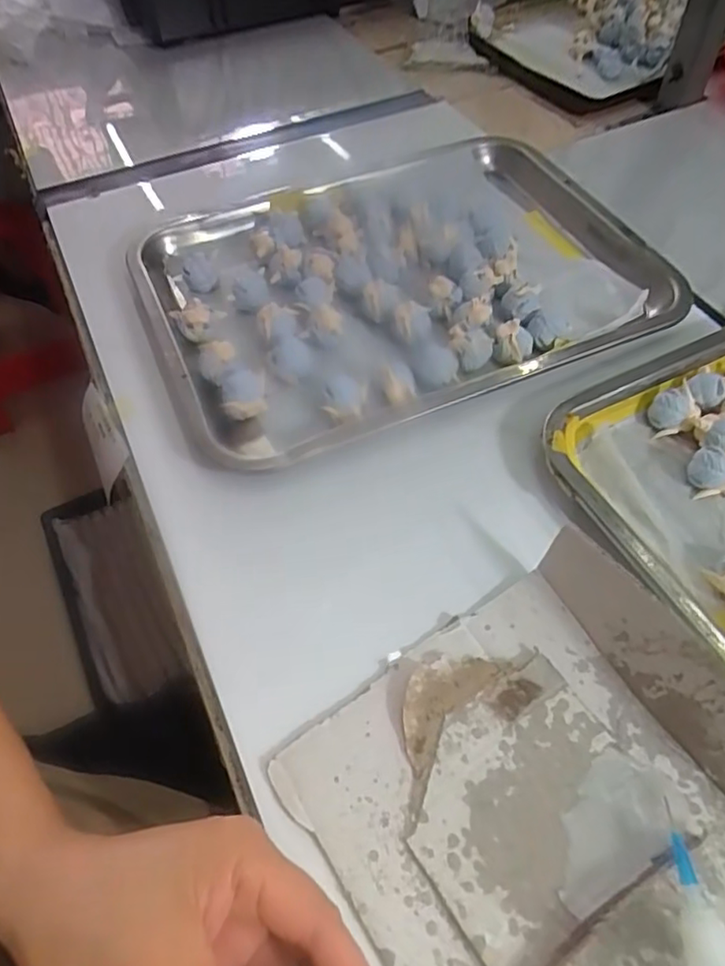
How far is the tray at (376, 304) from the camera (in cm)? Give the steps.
Edges: (173, 406), (642, 239)
Physical span ≈ 36.7 cm
Span in pixels = √((642 - 173)² + (406 - 239)²) = 498 px
Focal length ≈ 630 px
Distance from the camera = focal length · physical span / span in pixels = 630 · 36.7 / 498 = 46.4 cm
